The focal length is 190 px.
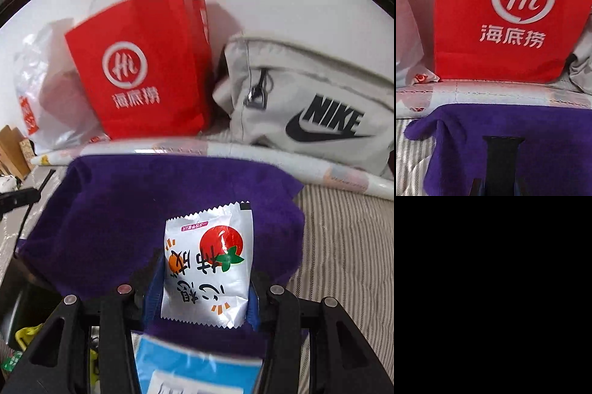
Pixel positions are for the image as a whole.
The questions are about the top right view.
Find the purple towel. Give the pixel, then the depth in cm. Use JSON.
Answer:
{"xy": [561, 162], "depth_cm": 22.6}

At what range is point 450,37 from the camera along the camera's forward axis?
0.828ft

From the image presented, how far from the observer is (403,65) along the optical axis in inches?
9.26

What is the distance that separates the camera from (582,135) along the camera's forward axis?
26.1 centimetres

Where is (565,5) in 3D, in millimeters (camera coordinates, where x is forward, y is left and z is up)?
(232, -99, 140)

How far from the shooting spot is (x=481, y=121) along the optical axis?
0.742ft

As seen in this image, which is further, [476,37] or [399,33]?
[476,37]

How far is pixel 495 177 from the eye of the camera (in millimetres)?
111

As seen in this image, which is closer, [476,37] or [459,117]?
[459,117]

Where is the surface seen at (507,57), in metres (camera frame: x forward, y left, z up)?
(0.287, -0.021, 0.065)

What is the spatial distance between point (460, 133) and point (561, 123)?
5.67 inches

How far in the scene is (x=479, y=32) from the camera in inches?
9.94

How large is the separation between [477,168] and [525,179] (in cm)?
5.9

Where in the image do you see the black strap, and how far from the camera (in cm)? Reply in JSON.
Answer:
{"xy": [499, 177], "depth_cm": 11.1}

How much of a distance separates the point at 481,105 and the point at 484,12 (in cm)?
12.5

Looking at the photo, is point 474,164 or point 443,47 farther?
point 443,47

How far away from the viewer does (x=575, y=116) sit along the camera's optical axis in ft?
0.855

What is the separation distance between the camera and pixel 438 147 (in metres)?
0.176

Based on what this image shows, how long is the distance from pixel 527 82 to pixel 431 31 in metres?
0.186
